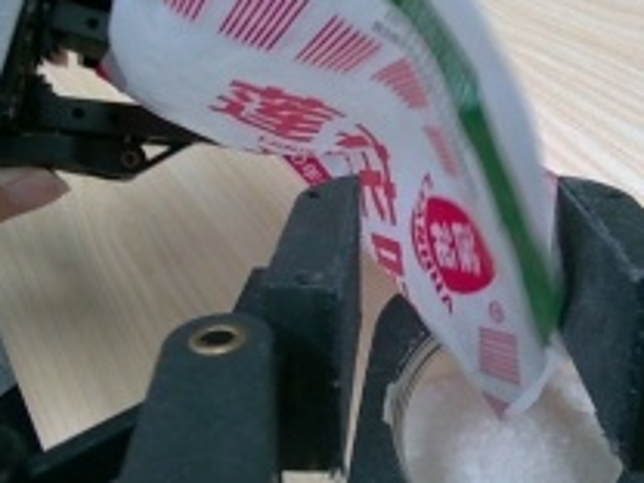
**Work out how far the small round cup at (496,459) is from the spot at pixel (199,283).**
about 178 millimetres

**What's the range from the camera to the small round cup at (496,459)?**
about 177 millimetres

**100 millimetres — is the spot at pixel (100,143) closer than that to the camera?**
no

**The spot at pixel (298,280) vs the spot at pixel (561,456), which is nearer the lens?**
the spot at pixel (298,280)

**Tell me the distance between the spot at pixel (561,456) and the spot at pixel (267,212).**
about 196 millimetres

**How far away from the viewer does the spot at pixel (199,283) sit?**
about 318 millimetres

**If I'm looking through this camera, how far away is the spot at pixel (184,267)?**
about 327 millimetres

